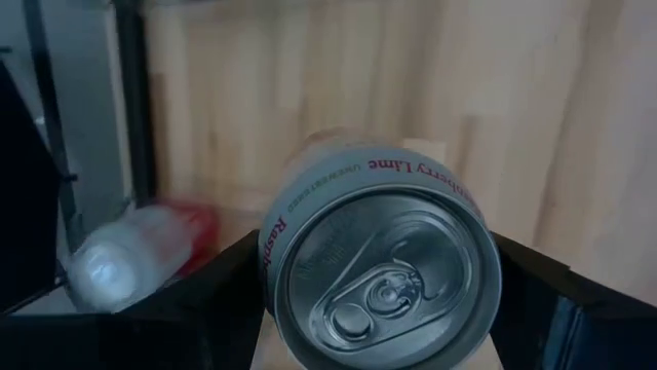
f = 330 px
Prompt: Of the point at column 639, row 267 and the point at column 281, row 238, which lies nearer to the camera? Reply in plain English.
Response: Between the point at column 639, row 267 and the point at column 281, row 238, the one more in the foreground is the point at column 281, row 238.

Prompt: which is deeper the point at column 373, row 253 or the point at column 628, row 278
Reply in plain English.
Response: When the point at column 373, row 253 and the point at column 628, row 278 are compared by camera distance, the farther is the point at column 628, row 278.

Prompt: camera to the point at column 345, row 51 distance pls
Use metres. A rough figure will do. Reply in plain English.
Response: Seen from the camera, the point at column 345, row 51 lies at a depth of 0.30m.

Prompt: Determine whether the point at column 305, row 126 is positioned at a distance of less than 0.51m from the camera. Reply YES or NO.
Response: YES

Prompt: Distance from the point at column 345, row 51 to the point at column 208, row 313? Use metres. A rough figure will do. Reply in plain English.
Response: Measured point to point, the point at column 208, row 313 and the point at column 345, row 51 are 0.27m apart.

